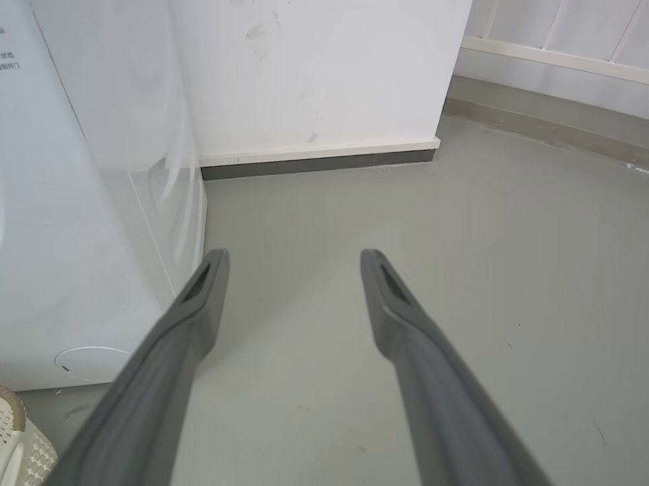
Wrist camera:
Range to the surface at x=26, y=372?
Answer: Its depth is about 0.409 metres.
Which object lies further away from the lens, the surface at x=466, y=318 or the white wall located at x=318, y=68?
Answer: The white wall located at x=318, y=68 lies farther out.
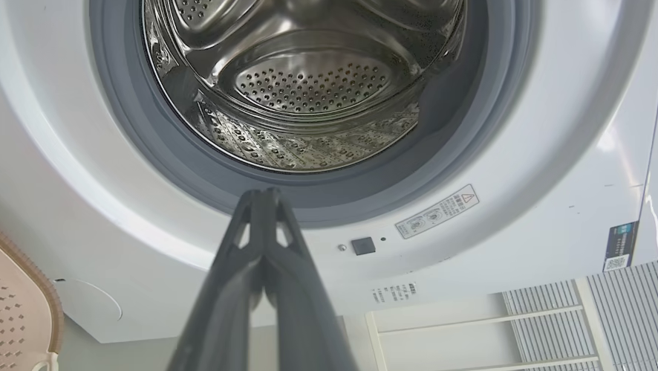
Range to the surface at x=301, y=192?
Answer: Its depth is about 0.404 metres.
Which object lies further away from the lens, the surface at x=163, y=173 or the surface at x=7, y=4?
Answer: The surface at x=163, y=173 lies farther out.
